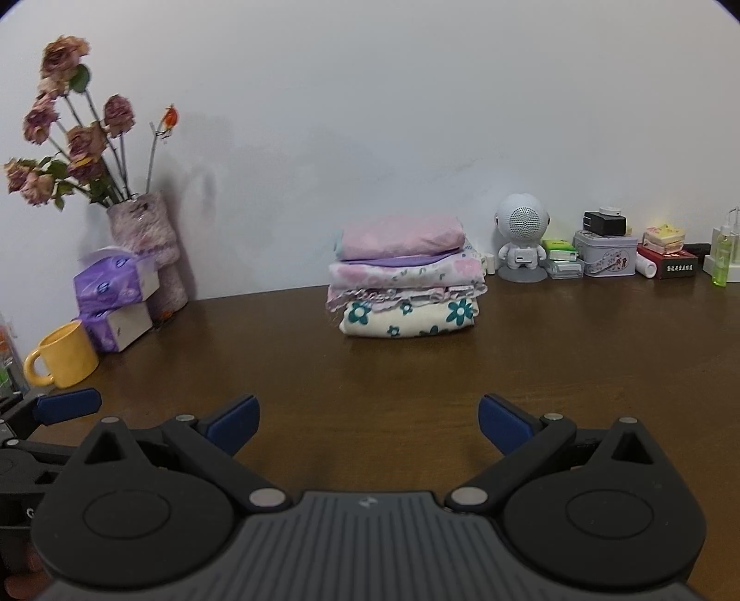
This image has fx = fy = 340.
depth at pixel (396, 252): 0.37 metres.
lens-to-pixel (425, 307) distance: 0.38 metres.
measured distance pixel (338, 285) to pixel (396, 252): 0.07 metres.
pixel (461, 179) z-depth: 0.52 metres.
